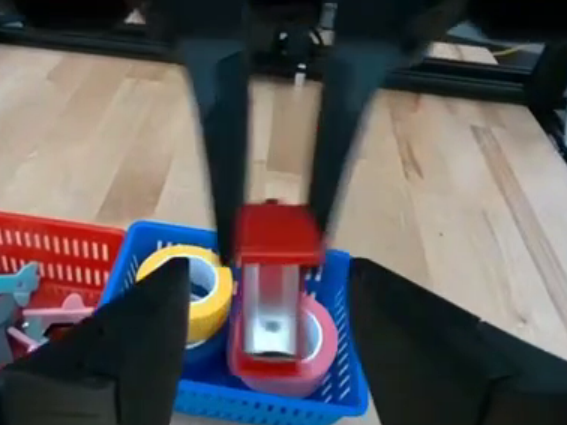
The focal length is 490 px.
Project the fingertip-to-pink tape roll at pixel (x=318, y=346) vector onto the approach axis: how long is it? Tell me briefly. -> Roughly 5.3 inches ahead of the tips.
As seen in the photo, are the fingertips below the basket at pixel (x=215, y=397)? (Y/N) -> N.
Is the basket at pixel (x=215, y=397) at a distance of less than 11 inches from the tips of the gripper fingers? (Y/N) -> Y.
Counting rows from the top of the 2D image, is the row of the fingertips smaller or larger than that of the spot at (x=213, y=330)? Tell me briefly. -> The row number is smaller for the fingertips.
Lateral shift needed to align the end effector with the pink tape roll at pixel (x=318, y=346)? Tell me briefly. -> Approximately 1.8 inches right.
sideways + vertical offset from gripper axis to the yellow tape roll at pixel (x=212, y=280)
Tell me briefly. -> Roughly 0.7 inches left and 4.1 inches down.
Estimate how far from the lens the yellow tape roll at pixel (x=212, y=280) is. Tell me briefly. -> Depth: 12.4 inches.
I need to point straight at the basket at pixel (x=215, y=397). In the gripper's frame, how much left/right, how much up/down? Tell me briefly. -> Shift 0.6 inches left and 5.3 inches down.
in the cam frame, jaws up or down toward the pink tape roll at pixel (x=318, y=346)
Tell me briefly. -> Down, toward the pink tape roll at pixel (x=318, y=346).
